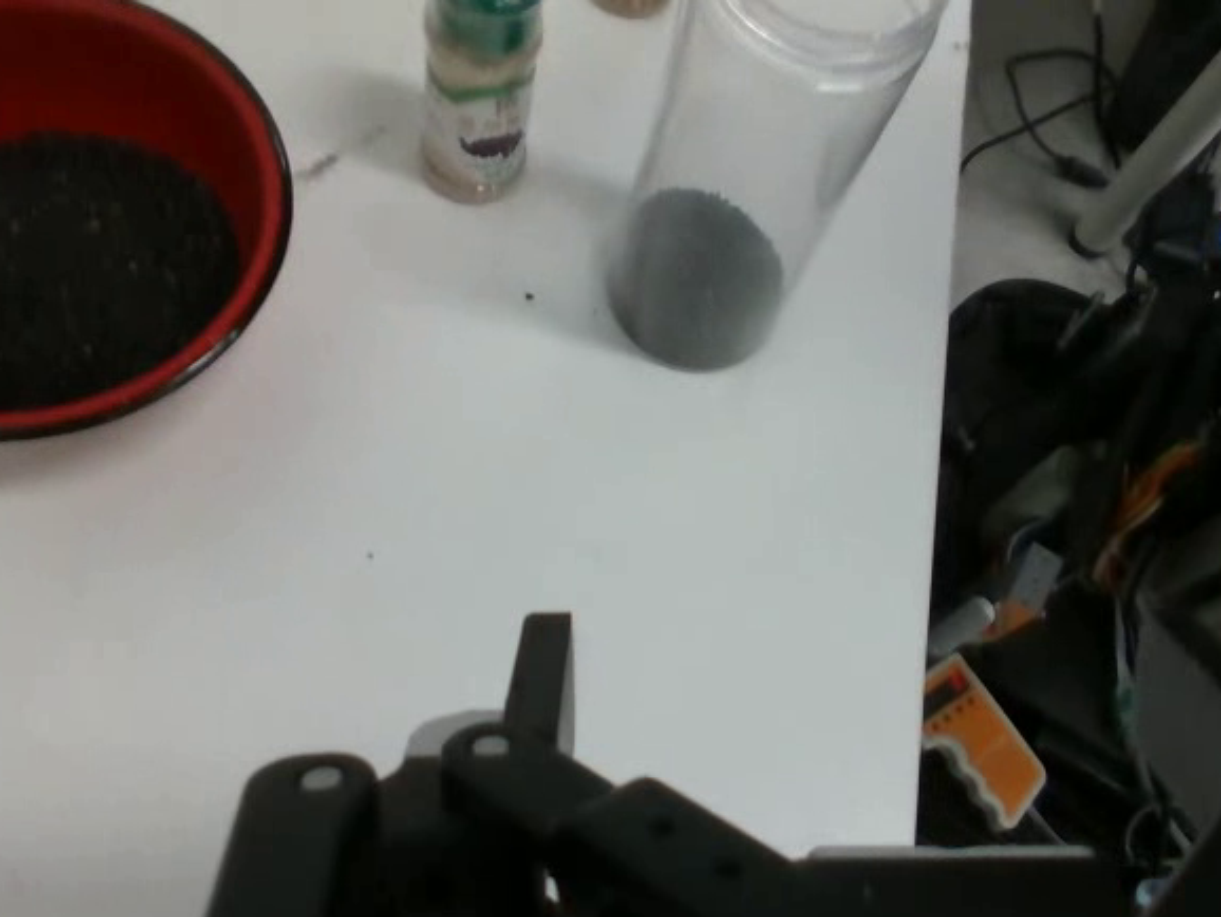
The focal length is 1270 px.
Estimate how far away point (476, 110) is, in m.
0.423
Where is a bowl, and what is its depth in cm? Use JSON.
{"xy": [96, 233], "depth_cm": 40.4}
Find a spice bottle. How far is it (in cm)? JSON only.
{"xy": [476, 104], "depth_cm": 42.1}
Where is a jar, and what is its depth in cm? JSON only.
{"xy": [738, 191], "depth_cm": 35.8}
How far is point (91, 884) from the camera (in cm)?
37.4
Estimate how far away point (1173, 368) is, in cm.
80.1
